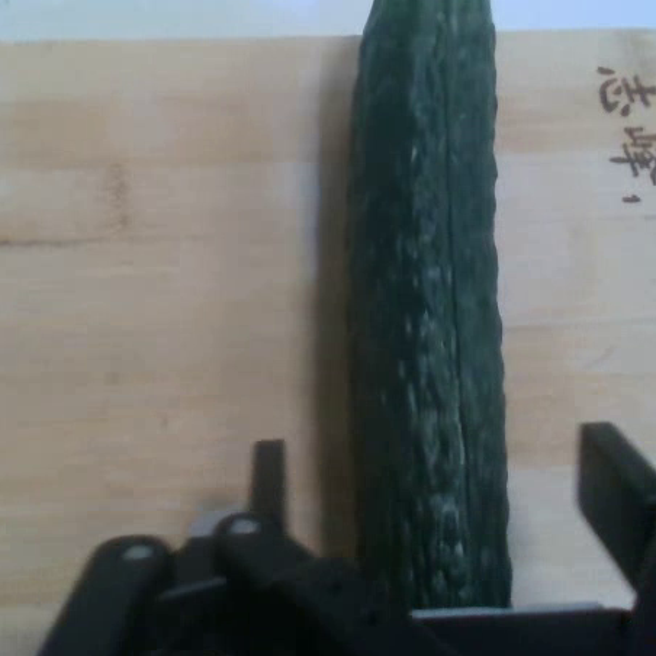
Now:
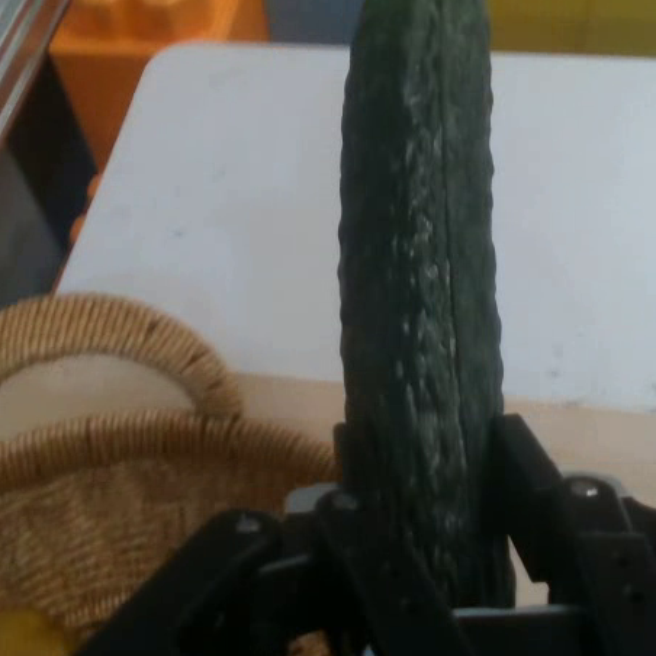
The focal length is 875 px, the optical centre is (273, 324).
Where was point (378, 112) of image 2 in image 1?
moved
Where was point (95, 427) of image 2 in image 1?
out of view
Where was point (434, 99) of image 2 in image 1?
moved
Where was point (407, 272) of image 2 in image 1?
moved
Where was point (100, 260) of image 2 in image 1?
out of view
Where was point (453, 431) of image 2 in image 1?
moved
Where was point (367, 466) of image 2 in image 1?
moved
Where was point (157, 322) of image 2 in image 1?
out of view
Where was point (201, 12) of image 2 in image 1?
out of view
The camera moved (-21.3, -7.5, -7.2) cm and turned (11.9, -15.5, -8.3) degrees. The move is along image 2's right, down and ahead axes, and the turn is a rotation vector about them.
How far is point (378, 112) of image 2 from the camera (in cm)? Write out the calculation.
Same point in image 1: it moved, so can't triangulate
Estimated depth ≈ 16.4 cm
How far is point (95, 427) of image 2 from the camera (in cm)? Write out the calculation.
Same point in image 1: out of view, so can't triangulate
Estimated depth ≈ 31.6 cm
